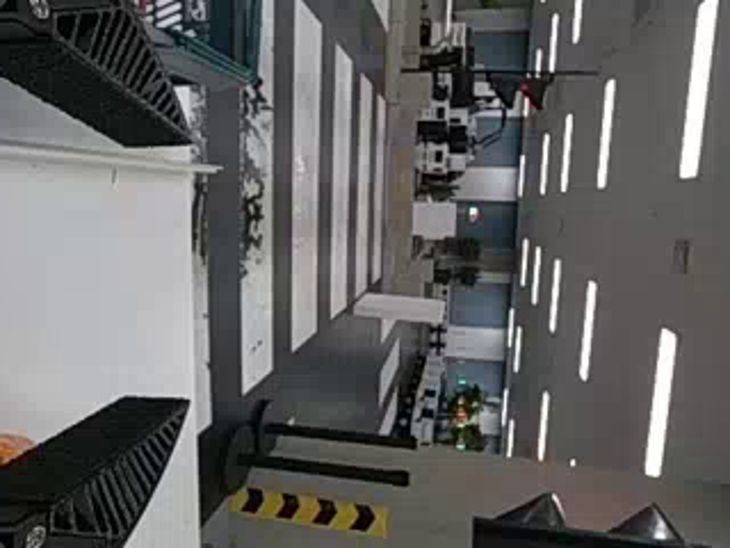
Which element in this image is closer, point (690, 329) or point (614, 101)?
point (690, 329)

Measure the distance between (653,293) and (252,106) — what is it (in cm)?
363.4

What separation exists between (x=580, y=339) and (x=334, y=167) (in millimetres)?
4378

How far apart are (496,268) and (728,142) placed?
35.217 ft

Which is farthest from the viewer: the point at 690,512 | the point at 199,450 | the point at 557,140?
the point at 557,140

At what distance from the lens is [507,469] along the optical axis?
282.8 cm

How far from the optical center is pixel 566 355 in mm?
7302

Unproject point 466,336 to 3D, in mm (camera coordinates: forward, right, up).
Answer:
(14203, 2905, -1801)

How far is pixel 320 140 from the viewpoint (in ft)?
11.961

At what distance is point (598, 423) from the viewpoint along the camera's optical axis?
5482 mm

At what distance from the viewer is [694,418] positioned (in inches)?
130.30

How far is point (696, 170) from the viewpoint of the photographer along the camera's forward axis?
3.520 metres

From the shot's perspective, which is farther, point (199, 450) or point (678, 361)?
point (678, 361)

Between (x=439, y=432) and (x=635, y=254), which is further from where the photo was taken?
(x=439, y=432)

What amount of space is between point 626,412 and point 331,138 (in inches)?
145.13

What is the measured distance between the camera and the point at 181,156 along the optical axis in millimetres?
625

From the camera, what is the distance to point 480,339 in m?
14.089

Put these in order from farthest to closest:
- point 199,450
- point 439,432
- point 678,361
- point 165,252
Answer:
point 439,432
point 678,361
point 199,450
point 165,252

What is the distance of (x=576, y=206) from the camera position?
24.166ft

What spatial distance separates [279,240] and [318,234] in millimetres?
802

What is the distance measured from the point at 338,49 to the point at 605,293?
155.55 inches

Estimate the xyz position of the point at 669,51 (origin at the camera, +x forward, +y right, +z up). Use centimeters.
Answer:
(418.1, 260.3, 190.5)

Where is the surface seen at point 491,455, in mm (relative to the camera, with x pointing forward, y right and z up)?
(2966, 759, -1091)
